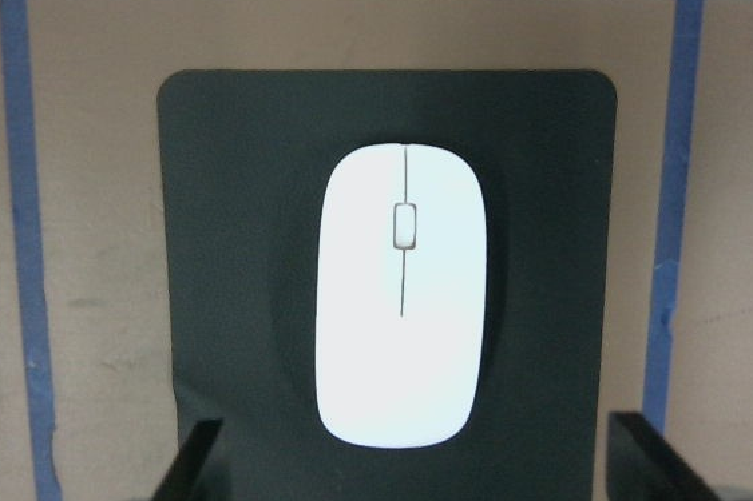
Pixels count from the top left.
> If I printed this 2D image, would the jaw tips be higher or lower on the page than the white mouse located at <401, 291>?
In the 2D image, the jaw tips appear lower than the white mouse located at <401, 291>.
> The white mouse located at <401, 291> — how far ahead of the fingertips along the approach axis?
Close to 2.3 inches.
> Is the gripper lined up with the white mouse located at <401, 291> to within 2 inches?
yep
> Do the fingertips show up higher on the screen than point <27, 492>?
Yep.
